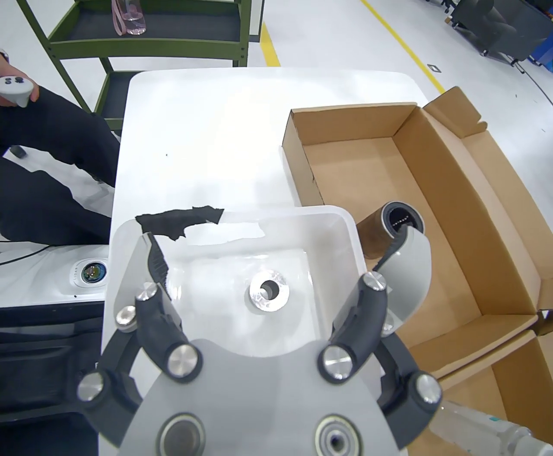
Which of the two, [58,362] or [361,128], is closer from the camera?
[361,128]

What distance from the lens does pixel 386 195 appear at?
30.7 cm

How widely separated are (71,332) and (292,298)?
600 millimetres

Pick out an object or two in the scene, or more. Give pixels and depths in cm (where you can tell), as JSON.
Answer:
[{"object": "black tape strip", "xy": [179, 221], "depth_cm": 16.6}, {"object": "silver metal ring", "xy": [268, 296]}]

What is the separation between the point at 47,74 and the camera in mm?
1149

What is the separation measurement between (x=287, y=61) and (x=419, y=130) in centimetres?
150.2

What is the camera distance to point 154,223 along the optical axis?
16.4cm

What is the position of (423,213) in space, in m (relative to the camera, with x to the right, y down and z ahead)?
(0.236, -0.007, 0.300)

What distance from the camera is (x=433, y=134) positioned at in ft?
0.941

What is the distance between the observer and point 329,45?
157.7cm

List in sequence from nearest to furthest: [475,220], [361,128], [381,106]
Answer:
[475,220]
[381,106]
[361,128]

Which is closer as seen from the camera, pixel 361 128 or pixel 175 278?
pixel 175 278

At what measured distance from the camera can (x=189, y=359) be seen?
0.056 meters

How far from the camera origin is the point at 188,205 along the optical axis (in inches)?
10.91

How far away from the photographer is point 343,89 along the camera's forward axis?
40.0 centimetres

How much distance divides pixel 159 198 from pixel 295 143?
19.5 centimetres

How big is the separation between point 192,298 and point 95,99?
4.652 ft

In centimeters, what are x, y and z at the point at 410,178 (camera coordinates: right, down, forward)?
(23.2, -6.5, 32.4)
